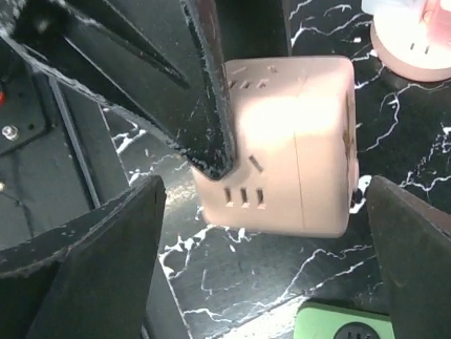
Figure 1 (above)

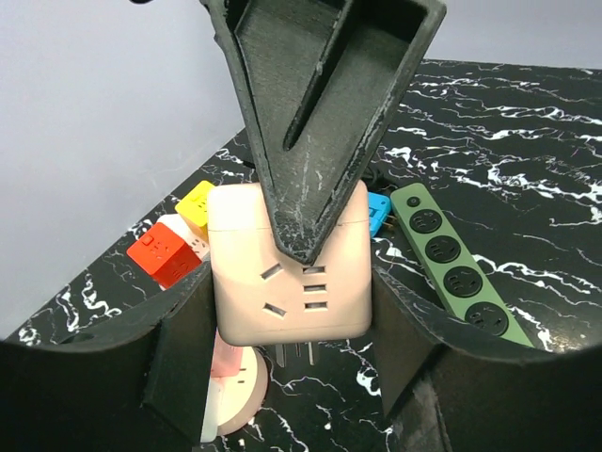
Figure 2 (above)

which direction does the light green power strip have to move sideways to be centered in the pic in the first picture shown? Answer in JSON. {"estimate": "left"}
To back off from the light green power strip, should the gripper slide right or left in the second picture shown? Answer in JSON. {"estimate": "left"}
